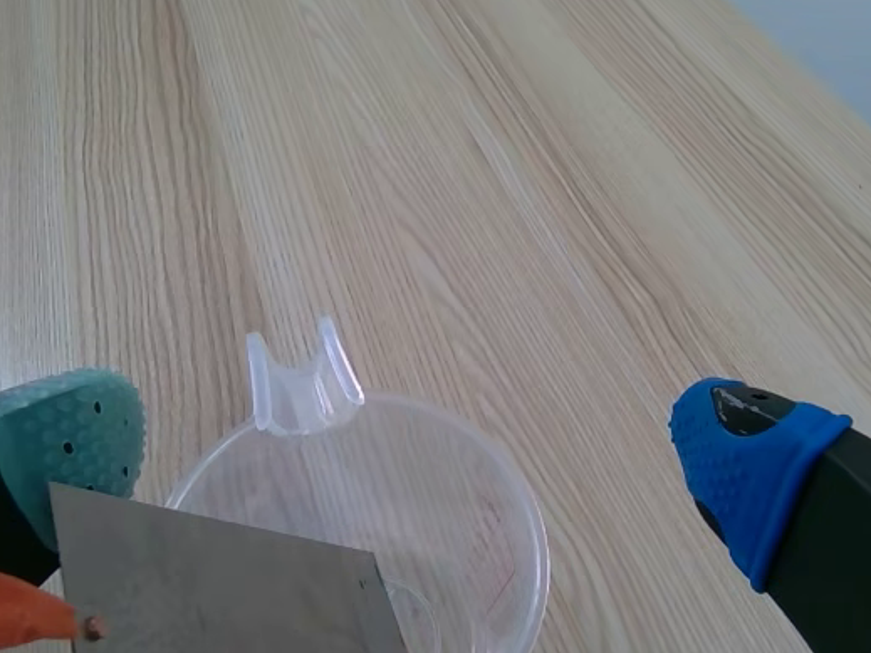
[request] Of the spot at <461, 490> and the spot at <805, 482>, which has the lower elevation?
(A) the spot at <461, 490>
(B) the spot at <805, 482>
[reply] A
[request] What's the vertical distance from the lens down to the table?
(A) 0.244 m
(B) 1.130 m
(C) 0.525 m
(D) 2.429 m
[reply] A
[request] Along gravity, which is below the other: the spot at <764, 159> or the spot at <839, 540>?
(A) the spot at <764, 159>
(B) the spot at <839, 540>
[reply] A
